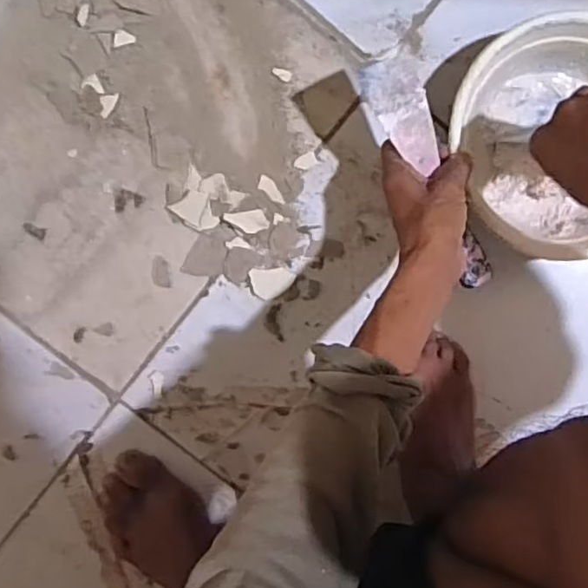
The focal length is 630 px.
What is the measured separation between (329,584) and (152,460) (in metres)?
0.31

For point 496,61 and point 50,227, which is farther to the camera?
point 50,227

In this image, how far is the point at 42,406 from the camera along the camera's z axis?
624mm

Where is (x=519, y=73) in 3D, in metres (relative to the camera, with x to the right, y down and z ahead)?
(0.207, -0.203, 0.574)

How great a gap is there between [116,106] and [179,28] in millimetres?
90

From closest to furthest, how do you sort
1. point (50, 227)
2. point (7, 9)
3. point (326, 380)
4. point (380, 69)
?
point (326, 380), point (380, 69), point (7, 9), point (50, 227)

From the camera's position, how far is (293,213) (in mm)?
594

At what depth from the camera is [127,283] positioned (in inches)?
23.82

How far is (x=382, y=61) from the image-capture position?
48.6cm

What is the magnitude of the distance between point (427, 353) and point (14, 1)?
0.47m

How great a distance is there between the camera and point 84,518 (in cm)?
63.4

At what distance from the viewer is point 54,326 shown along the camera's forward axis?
611 mm

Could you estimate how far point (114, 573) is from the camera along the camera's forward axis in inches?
25.06

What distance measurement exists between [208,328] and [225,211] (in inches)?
4.48

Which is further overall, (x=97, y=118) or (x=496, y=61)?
(x=97, y=118)

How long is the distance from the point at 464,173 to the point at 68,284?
1.234 ft

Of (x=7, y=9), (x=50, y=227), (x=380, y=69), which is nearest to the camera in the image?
(x=380, y=69)

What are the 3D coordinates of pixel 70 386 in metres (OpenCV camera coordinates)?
(-0.215, 0.090, 0.618)

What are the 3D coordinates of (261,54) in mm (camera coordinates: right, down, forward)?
(-29, -218, 581)

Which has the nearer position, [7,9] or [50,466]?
[7,9]

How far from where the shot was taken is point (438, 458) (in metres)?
0.55

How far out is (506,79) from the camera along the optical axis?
0.58m

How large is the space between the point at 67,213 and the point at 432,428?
0.39 m
